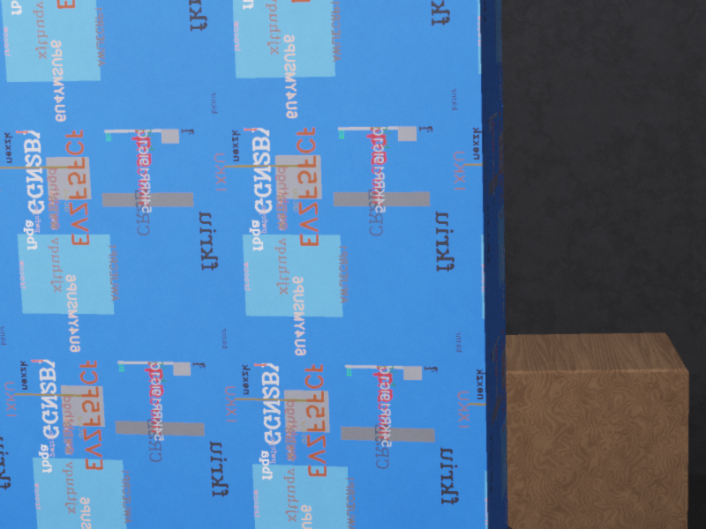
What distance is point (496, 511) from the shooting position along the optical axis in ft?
1.380

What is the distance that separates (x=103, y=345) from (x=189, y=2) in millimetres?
91

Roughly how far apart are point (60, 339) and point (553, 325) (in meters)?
3.185

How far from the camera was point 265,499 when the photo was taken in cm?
40.9

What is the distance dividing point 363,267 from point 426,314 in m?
0.019

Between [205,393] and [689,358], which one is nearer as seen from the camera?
[205,393]

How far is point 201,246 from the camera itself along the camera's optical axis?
0.399 metres

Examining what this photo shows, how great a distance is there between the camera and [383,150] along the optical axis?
386 mm

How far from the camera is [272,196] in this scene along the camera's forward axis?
39.4cm

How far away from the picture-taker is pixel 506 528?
0.451 meters

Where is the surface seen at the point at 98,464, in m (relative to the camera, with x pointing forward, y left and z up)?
(0.416, 0.067, -0.052)

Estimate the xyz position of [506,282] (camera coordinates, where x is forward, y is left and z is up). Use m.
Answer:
(3.556, -0.345, -0.040)

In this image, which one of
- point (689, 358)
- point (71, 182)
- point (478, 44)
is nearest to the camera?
point (478, 44)

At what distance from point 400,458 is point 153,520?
68 millimetres

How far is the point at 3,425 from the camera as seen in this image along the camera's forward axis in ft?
1.373

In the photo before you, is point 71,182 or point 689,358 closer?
point 71,182

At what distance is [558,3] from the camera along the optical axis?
3418 millimetres

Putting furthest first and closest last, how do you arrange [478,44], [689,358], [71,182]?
[689,358] → [71,182] → [478,44]

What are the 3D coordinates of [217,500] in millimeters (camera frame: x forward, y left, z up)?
(411, 35, -61)

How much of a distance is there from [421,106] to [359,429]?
0.083 meters

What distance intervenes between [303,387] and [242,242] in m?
0.040

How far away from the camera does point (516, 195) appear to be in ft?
11.533
